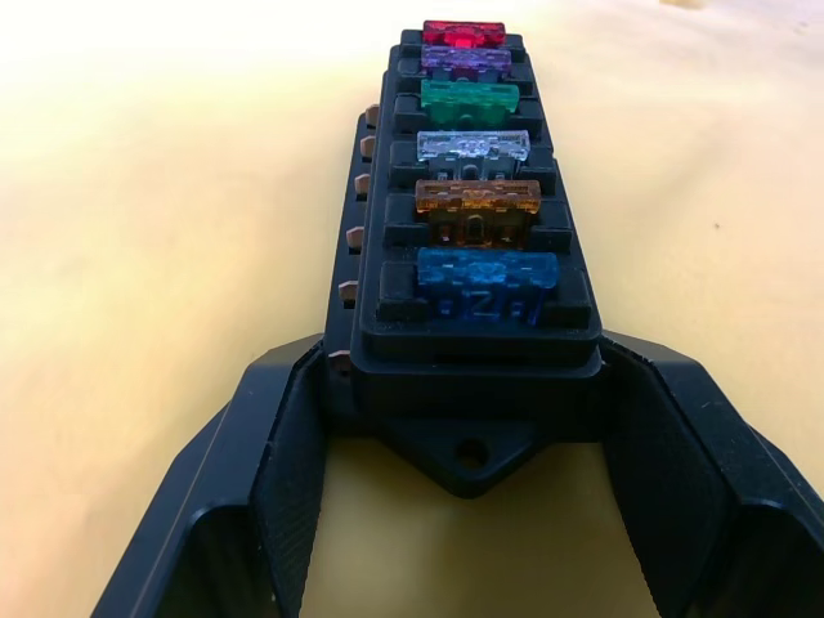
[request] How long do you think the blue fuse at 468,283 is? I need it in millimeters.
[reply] around 20 millimeters
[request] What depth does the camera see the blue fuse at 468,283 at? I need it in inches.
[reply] around 2.9 inches
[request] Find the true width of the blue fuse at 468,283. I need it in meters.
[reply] around 0.011 meters
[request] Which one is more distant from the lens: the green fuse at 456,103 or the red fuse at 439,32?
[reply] the red fuse
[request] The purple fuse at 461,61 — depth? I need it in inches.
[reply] around 4.9 inches
